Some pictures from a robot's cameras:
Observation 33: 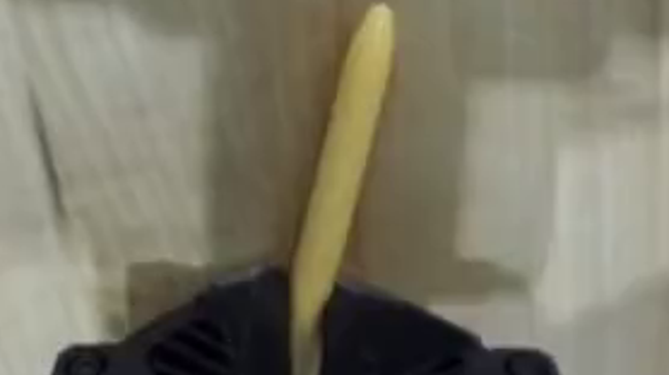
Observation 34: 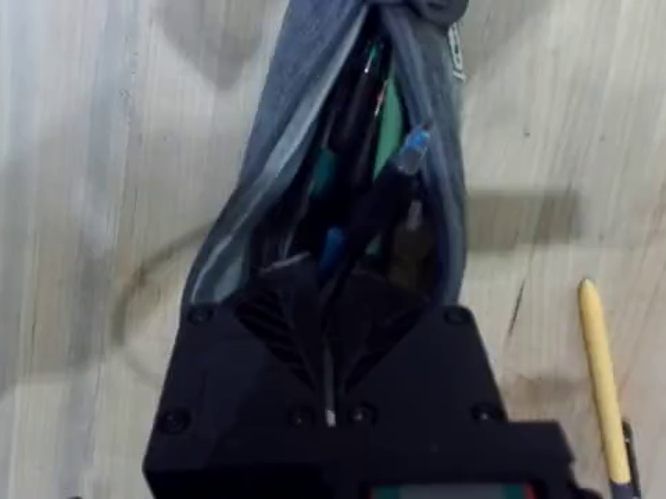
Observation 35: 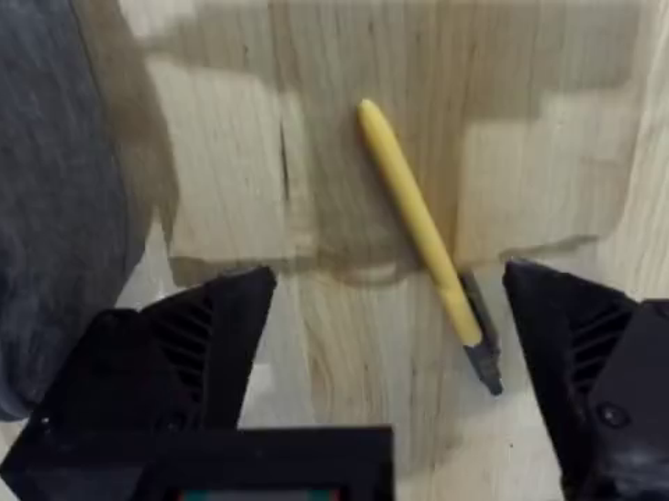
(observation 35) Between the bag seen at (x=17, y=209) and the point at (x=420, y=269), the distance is 14.1 centimetres.
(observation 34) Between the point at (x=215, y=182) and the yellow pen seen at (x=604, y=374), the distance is 23.3 centimetres.
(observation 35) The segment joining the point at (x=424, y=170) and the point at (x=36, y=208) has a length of 12.5 centimetres.
